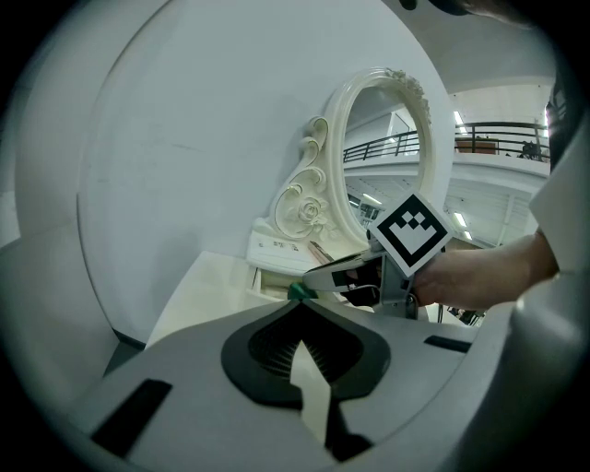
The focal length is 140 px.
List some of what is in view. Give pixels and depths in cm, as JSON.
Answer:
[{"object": "drawer", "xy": [267, 281], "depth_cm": 27.5}]

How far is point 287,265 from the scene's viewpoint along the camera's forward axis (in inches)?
9.74

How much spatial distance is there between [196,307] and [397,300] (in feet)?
0.941

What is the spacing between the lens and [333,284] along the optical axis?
0.566 ft

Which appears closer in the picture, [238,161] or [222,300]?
[222,300]

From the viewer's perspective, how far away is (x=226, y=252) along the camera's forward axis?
367 mm

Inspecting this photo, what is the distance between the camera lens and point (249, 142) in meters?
0.297

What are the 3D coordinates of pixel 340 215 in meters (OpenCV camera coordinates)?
(0.123, -0.054, 0.375)

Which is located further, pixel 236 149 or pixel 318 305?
pixel 236 149

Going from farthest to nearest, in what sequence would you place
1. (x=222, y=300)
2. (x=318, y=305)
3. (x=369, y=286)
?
1. (x=222, y=300)
2. (x=369, y=286)
3. (x=318, y=305)

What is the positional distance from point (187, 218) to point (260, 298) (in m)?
0.299

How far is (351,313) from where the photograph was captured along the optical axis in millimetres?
80

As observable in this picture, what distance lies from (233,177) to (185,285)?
0.871 feet

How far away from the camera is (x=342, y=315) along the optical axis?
78 mm

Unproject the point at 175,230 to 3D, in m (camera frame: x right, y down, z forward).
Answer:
(-0.325, -0.010, 0.307)

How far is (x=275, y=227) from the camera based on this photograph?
34.0cm

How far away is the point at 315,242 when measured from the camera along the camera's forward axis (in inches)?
14.97

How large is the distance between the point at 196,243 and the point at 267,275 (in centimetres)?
23.9
